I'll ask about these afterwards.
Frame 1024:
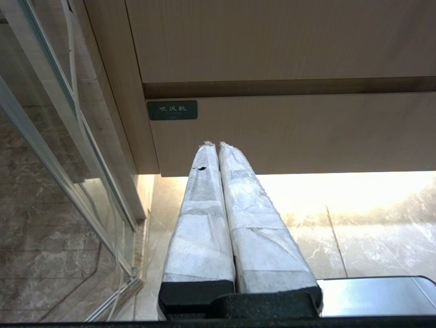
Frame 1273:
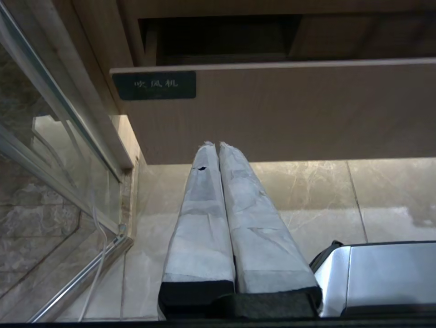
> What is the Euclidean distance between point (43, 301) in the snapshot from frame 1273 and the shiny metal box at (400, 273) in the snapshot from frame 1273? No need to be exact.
~0.66 meters
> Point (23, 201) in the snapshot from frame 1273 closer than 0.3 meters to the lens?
no
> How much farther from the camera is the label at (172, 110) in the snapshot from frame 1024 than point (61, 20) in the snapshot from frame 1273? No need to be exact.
0.25 meters
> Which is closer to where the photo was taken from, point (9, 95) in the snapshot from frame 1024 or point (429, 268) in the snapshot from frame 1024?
point (9, 95) in the snapshot from frame 1024
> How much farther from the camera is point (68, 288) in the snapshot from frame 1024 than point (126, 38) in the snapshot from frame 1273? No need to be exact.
0.29 meters
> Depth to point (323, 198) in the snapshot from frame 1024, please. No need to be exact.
~1.00 meters
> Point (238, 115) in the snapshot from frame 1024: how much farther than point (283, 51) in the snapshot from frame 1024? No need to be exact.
~0.11 meters
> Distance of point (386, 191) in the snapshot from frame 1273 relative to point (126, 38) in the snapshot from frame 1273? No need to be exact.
~0.74 meters
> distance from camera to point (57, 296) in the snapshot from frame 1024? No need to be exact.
~0.71 meters
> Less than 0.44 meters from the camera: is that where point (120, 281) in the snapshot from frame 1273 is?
no
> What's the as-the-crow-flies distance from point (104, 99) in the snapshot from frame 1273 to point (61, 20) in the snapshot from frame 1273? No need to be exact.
~0.18 meters
